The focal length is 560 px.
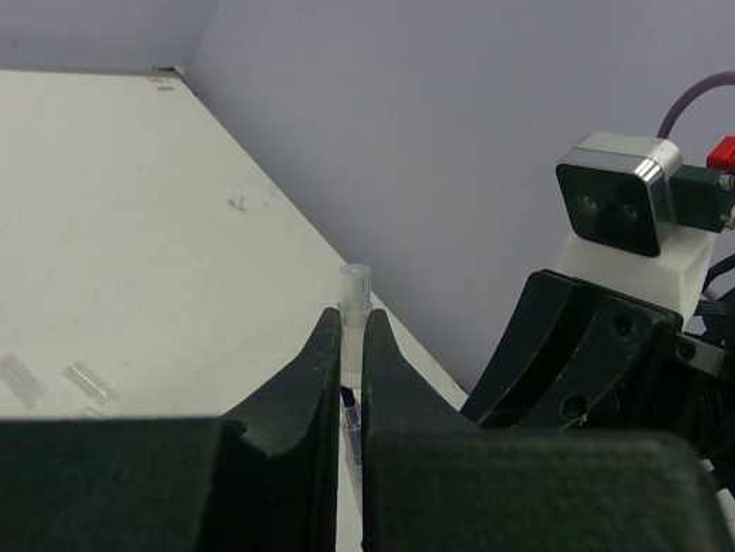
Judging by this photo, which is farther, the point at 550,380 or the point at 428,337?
the point at 428,337

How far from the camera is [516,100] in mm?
653

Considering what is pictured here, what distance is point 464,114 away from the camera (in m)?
0.691

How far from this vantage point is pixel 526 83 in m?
0.643

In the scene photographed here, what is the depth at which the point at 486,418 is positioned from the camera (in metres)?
0.203

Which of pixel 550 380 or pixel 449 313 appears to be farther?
pixel 449 313

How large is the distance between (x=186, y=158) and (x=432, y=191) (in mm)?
326

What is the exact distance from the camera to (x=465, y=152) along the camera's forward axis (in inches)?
27.63

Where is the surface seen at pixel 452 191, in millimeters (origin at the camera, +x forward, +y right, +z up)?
(723, 112, 111)

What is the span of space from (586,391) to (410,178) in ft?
1.923

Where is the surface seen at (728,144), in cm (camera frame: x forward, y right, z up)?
(19.9, 13.4, 4.9)

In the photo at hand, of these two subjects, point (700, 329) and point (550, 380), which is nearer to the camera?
point (550, 380)

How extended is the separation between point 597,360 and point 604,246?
0.176 ft

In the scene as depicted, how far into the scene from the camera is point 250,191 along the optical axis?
2.494 ft

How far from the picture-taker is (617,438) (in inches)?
1.35

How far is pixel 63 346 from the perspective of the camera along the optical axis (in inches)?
18.14

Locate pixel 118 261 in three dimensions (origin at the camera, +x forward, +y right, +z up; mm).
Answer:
(551, -245, 15)

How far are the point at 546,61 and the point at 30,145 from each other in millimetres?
574

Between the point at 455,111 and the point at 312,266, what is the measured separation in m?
0.270

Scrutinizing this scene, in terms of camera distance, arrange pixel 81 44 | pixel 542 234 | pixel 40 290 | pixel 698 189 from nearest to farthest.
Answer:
pixel 698 189 → pixel 40 290 → pixel 542 234 → pixel 81 44

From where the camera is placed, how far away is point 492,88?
26.16 inches

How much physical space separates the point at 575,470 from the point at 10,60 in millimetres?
823

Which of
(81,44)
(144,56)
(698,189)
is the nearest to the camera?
(698,189)
